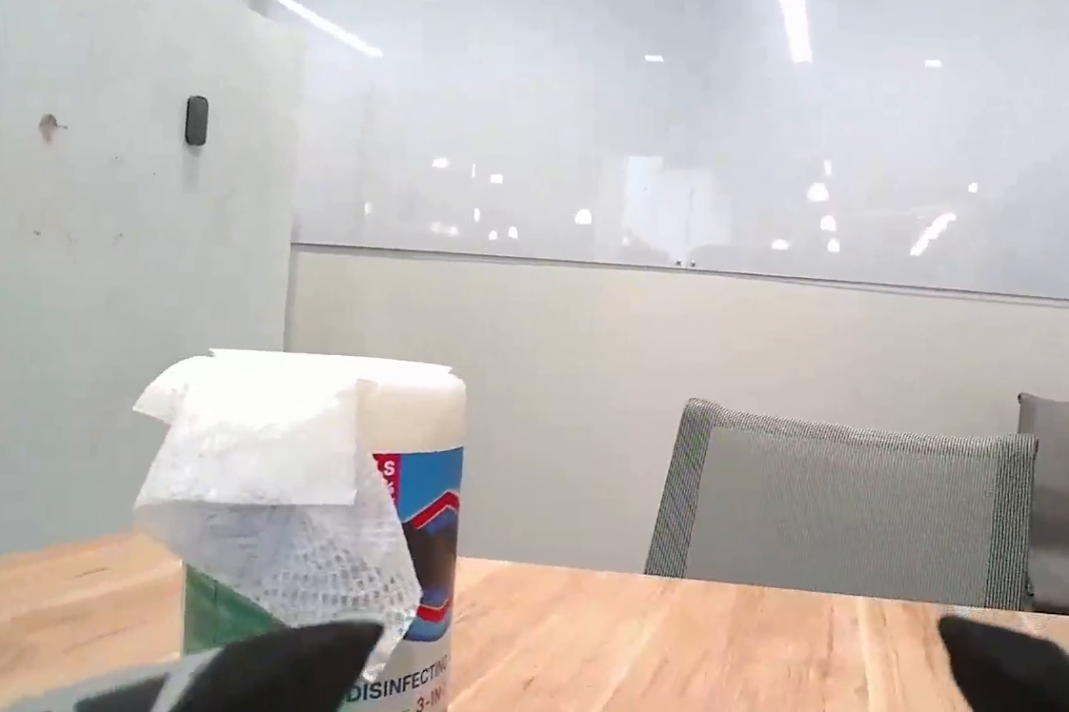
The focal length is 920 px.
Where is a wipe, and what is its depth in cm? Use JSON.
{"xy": [263, 488], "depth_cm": 29.8}
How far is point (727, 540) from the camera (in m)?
1.18
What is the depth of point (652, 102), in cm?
274.6
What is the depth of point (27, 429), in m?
1.89
